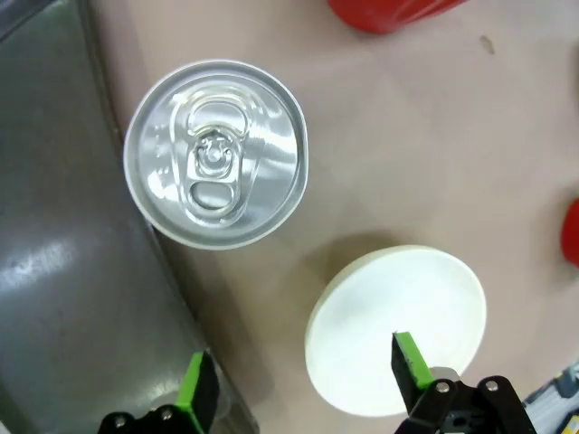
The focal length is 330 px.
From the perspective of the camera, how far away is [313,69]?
183 millimetres

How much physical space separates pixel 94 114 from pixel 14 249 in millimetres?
123

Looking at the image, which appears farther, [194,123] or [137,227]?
[137,227]

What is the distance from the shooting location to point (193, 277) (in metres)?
0.202

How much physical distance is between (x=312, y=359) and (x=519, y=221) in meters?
0.191

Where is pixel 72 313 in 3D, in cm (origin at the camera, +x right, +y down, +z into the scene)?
(-15.9, 6.7, 19.9)

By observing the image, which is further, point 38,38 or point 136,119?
point 38,38

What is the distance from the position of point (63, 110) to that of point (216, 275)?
0.152m

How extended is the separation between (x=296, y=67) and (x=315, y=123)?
1.44 inches

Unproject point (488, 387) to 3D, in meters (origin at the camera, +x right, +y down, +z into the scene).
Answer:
(0.062, 0.051, 0.079)

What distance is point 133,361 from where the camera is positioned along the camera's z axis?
0.687 feet

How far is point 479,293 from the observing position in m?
0.165

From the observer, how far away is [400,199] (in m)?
0.203

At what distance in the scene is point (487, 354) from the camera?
238mm

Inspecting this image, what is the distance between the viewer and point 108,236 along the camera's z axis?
0.626ft

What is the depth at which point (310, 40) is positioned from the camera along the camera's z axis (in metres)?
0.180

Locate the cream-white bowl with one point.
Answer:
[395, 326]

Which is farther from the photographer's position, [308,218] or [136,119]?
[308,218]
